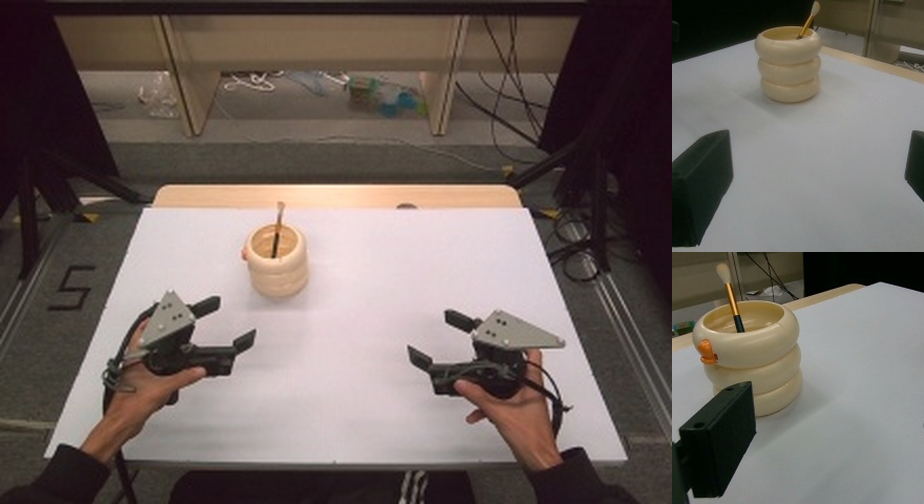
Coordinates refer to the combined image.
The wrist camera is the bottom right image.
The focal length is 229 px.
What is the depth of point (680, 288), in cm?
137.9
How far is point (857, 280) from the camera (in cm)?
129.9
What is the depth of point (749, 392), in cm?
9.0
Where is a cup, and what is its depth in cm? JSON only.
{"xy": [752, 357], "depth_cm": 19.9}
